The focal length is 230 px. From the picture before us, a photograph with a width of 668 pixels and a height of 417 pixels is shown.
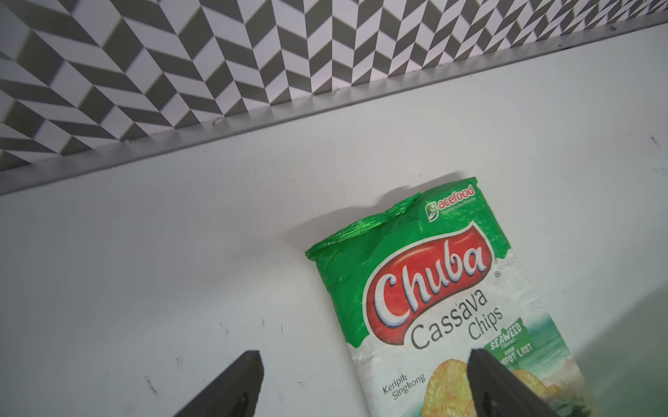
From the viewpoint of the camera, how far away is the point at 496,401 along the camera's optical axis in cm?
7.7

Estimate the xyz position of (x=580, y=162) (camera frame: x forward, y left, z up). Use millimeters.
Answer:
(289, -277, 72)

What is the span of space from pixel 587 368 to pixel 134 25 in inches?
17.86

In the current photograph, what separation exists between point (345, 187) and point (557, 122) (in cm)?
29.1

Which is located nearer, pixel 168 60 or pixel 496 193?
pixel 168 60

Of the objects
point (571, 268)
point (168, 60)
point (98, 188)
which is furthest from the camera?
point (571, 268)

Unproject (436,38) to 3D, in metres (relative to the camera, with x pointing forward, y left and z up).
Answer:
(0.262, -0.092, 0.195)

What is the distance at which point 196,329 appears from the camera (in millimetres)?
194

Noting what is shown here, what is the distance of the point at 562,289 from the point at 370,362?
0.21 m

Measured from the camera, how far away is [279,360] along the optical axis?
0.19 meters

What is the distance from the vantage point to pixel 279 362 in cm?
19.4

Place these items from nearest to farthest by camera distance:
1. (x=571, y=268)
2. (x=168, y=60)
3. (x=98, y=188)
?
(x=168, y=60) → (x=98, y=188) → (x=571, y=268)

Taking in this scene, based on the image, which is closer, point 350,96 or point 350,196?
point 350,196

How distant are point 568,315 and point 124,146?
1.529 feet

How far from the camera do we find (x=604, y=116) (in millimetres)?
316

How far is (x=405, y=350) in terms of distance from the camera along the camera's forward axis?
0.19 meters

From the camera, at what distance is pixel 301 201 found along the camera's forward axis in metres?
0.24

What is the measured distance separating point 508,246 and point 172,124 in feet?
1.16

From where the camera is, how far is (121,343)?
185 millimetres

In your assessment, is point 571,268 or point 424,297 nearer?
point 424,297

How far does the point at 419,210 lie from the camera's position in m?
0.22

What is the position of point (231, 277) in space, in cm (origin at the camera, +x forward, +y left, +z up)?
(20.8, 11.0, -4.6)

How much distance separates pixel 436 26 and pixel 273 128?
0.669 feet
